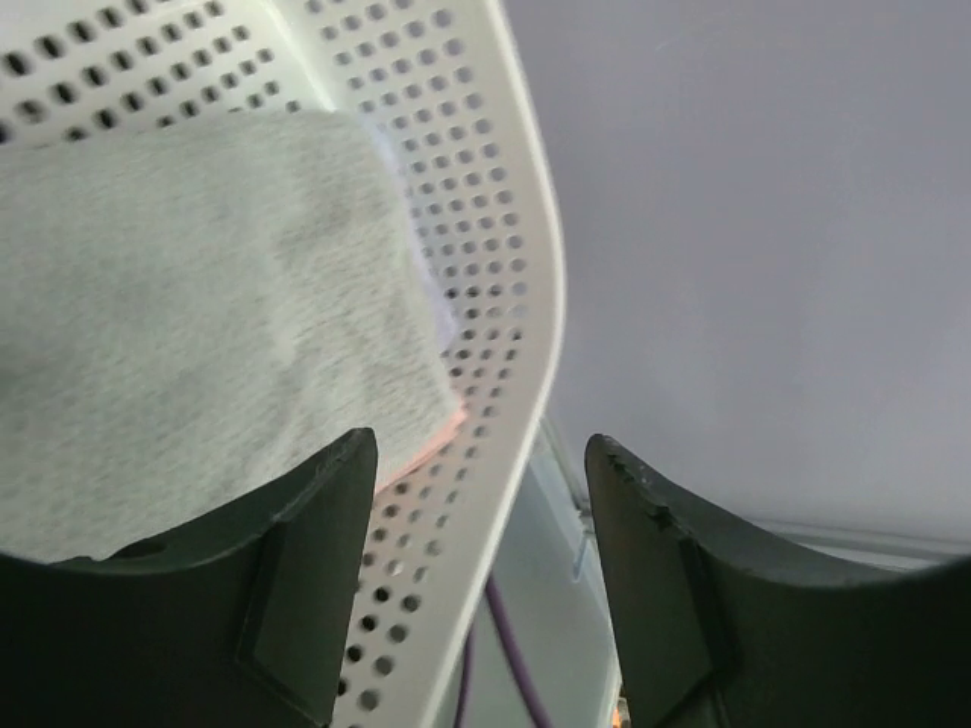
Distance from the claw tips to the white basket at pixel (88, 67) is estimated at 16.4 centimetres.
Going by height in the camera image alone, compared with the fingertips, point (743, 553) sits lower.
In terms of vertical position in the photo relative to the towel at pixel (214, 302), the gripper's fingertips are further down.
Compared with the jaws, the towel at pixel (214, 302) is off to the left.
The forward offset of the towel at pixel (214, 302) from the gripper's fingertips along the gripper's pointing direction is 4.5 centimetres.
